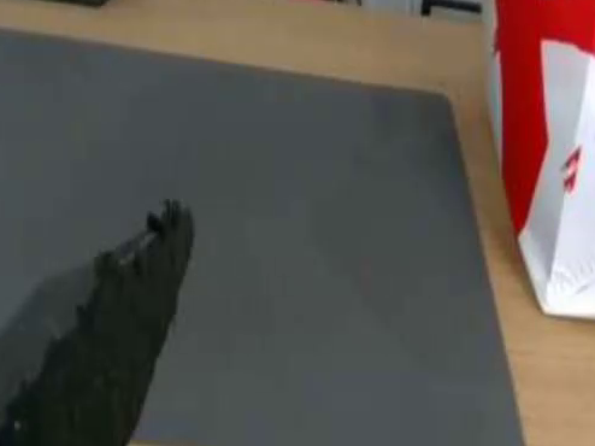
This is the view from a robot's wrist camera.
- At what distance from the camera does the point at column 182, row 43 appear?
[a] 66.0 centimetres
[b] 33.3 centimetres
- [a]
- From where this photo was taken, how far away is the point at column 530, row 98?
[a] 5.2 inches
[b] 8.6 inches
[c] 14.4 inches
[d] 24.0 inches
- [c]
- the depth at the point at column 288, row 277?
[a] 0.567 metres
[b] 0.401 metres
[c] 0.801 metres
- [b]
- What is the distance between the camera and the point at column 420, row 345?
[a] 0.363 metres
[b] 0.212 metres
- [a]
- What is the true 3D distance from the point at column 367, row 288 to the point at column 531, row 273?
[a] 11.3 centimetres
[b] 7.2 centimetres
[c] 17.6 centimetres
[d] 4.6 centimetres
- [a]
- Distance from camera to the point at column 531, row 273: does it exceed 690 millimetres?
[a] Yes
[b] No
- [b]
